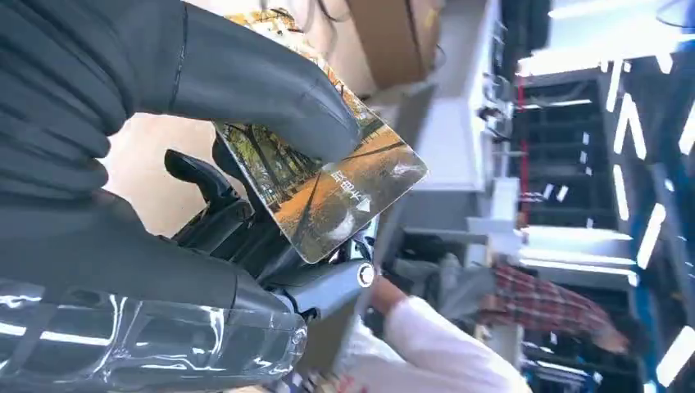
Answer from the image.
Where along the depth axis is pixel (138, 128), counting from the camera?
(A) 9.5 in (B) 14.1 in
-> (B)
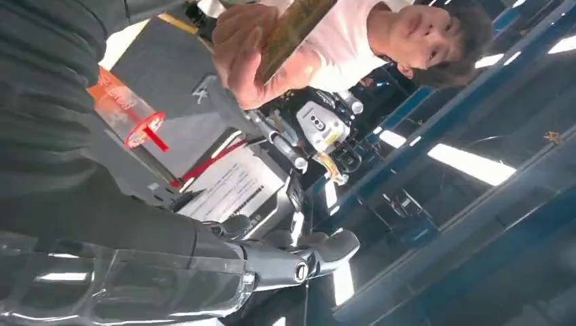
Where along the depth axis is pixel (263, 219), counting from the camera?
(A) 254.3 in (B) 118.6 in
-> (A)
